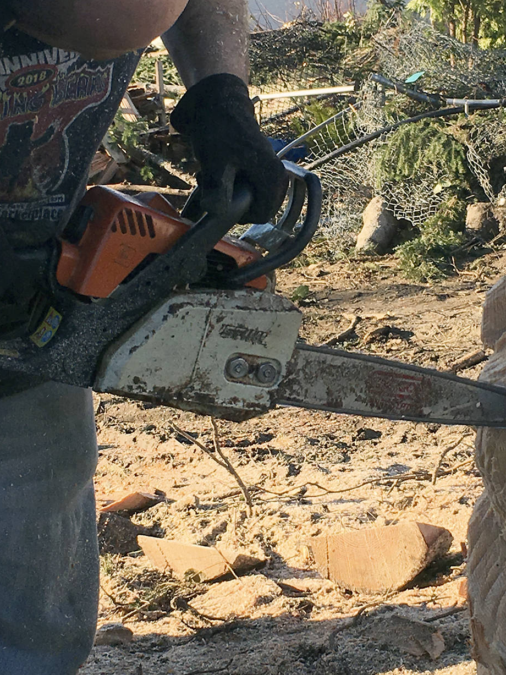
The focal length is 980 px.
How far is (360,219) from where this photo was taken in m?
8.15

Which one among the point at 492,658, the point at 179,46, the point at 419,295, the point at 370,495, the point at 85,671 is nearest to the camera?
the point at 492,658

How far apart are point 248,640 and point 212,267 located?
1.79m

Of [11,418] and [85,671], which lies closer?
[11,418]

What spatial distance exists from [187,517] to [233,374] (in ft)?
7.81

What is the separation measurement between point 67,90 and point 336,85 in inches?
371

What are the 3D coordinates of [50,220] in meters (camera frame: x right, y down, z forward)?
(-0.40, -0.23, 1.95)

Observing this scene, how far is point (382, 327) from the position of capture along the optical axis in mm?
5846

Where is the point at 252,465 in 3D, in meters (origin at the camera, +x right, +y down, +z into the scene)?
(0.00, 0.56, 4.32)

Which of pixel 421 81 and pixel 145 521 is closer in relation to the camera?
pixel 145 521

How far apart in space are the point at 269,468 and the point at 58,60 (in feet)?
8.93

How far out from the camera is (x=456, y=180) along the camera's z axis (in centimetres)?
794

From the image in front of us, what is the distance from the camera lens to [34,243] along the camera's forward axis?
1.74 metres

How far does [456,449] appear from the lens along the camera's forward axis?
424cm

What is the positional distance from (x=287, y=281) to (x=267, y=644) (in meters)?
4.50

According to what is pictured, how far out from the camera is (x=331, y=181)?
8.39m

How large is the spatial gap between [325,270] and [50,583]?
222 inches

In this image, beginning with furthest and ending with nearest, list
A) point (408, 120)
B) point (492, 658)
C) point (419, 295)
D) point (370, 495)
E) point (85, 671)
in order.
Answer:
point (408, 120) → point (419, 295) → point (370, 495) → point (85, 671) → point (492, 658)

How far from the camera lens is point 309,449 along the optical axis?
4424mm

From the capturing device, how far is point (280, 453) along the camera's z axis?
14.5 ft

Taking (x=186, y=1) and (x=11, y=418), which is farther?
(x=11, y=418)

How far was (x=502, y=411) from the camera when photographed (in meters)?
1.56

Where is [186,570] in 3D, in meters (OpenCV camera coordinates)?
(-0.23, 0.82, 3.51)
